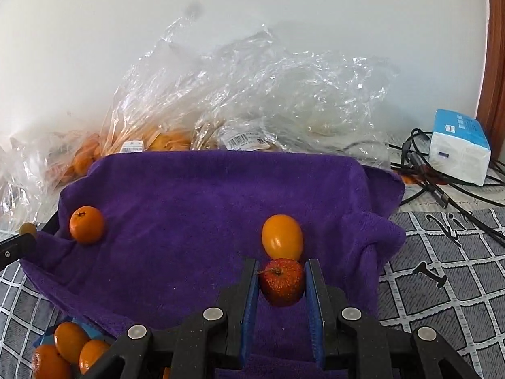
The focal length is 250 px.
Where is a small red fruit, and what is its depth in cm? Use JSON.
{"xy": [282, 277], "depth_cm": 10.8}
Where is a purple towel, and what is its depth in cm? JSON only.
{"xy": [186, 217], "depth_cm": 23.5}
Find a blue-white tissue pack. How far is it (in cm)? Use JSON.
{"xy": [460, 150], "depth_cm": 25.7}
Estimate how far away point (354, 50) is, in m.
0.328
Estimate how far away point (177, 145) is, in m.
0.320
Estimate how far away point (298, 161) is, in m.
0.253
